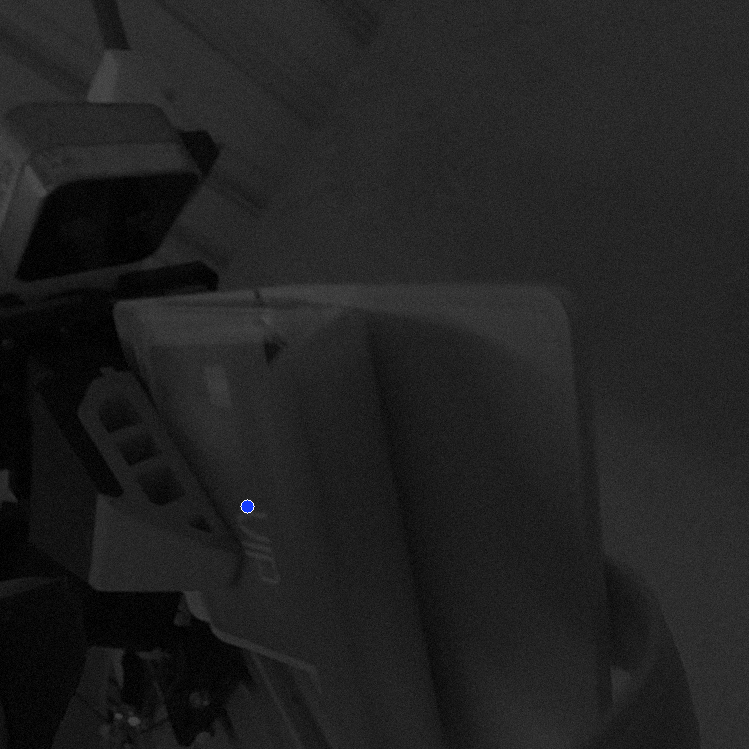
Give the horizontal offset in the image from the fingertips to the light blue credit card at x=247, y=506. left: 4 centimetres
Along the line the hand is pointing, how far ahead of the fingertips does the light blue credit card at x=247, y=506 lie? ~7 centimetres
